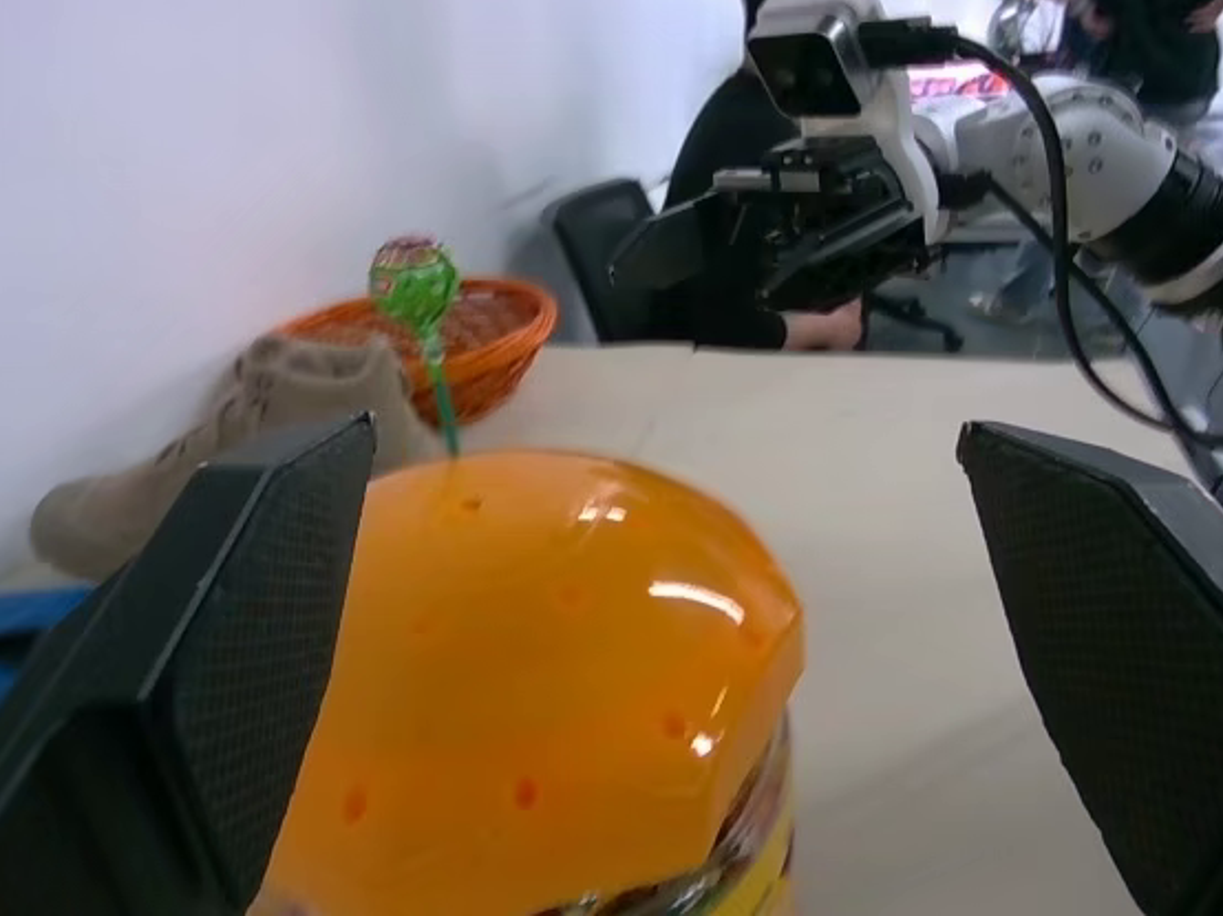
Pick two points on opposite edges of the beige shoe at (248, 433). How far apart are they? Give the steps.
Actual span ~ 25.8 cm
Endpoints: (34, 512), (403, 377)
Span in the image = sqrt((403 - 34)**2 + (512 - 377)**2) = 393 px
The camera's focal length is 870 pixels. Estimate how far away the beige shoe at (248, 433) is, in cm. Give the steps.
Distance from the camera = focal length * actual span / span in the image = 870 * 25.8 / 393 = 57.1 cm
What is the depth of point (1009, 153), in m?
0.36
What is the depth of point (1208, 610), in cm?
6.4
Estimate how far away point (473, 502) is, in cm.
20.4
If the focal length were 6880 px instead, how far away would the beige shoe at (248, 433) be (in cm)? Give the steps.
Distance from the camera = focal length * actual span / span in the image = 6880 * 25.8 / 393 = 451.7 cm
